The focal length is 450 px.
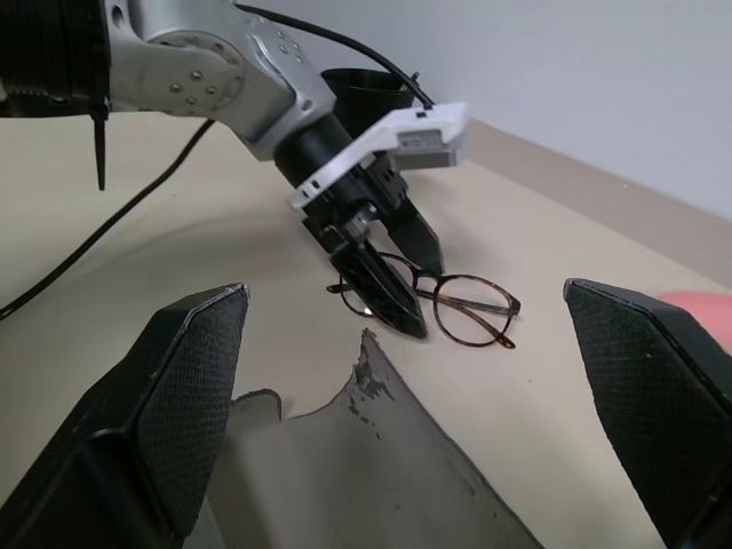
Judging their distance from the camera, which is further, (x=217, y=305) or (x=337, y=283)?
(x=337, y=283)

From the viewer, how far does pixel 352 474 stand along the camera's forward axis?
0.657 feet

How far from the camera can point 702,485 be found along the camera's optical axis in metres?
0.061

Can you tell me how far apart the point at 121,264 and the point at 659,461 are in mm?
328

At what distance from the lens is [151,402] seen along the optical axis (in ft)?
0.198

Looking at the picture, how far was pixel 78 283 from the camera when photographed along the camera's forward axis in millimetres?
295

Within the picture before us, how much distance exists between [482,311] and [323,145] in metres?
0.157

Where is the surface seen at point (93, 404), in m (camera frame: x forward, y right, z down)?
(0.058, -0.035, 0.017)

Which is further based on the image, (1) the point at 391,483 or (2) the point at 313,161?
(2) the point at 313,161

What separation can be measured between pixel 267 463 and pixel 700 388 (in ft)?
0.570

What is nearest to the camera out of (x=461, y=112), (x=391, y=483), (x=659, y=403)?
(x=659, y=403)

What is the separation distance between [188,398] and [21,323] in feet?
0.844

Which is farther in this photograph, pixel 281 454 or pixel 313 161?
pixel 313 161

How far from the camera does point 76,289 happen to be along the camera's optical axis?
28.9cm

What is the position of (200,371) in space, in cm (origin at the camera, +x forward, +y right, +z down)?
(7.6, -2.7, 1.6)

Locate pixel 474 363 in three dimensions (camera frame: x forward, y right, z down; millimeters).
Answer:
(275, 68, 54)

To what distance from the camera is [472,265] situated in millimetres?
368

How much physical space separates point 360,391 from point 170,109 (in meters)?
0.179

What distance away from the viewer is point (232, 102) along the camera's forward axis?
0.249 meters

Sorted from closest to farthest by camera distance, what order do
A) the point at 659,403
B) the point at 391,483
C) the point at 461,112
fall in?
the point at 659,403, the point at 391,483, the point at 461,112

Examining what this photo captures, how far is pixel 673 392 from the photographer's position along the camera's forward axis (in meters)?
0.066

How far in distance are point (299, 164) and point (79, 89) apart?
0.382ft

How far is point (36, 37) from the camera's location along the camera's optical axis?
0.187m
